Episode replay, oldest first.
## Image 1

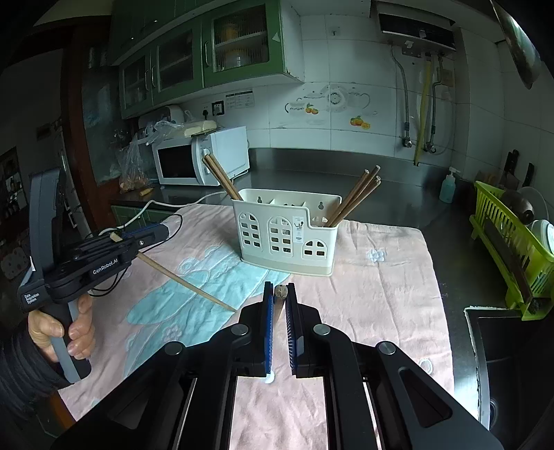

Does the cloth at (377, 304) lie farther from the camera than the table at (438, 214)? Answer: no
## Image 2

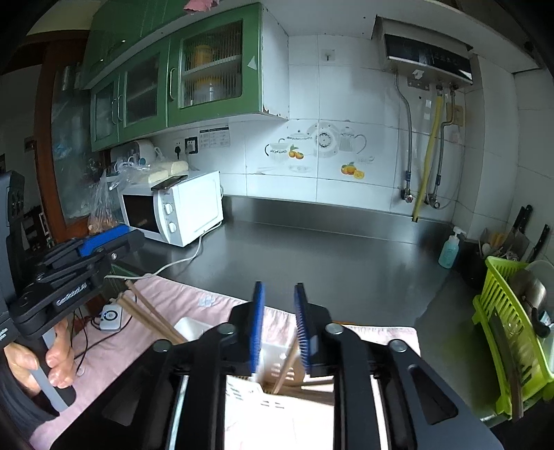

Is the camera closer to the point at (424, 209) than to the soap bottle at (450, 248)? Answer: no
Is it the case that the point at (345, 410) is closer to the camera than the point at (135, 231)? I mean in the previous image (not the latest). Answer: yes
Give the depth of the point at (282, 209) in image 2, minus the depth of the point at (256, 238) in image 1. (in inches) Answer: 21.8
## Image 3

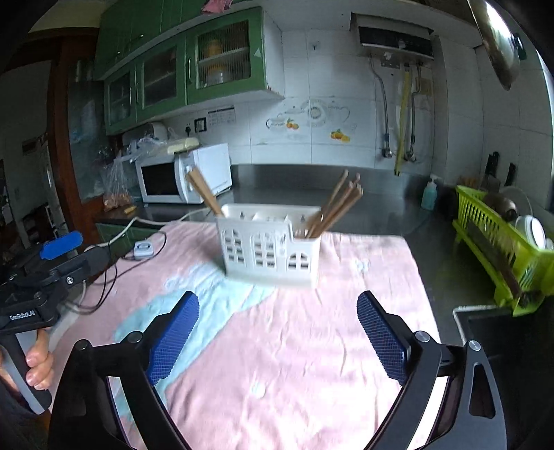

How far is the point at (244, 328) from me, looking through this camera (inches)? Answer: 12.7
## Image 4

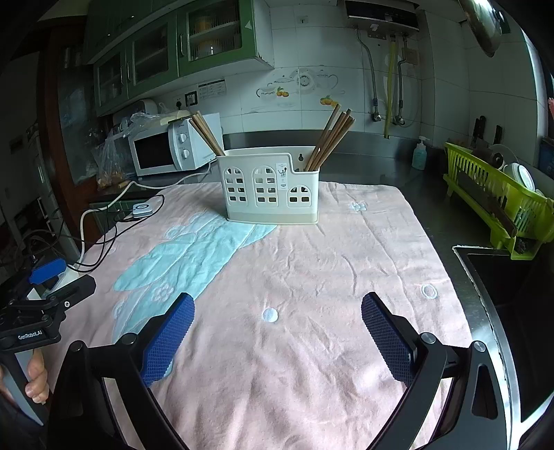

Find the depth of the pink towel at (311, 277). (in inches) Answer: 11.8
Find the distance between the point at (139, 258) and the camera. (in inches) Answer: 14.2
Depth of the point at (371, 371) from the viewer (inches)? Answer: 6.8
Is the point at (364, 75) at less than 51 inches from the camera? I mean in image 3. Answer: yes
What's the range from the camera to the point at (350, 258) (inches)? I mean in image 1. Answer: 17.3
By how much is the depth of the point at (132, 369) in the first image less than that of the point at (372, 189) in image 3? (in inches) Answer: 30.4
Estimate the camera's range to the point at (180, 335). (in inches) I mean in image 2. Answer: 10.3
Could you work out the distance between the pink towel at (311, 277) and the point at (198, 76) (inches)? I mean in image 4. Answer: 42.3
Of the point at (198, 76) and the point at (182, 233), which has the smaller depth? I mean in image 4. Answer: point at (182, 233)
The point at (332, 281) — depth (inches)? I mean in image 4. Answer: 11.3
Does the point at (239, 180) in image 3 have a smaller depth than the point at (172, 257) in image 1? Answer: no
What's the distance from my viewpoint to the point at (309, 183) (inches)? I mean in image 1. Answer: 36.7
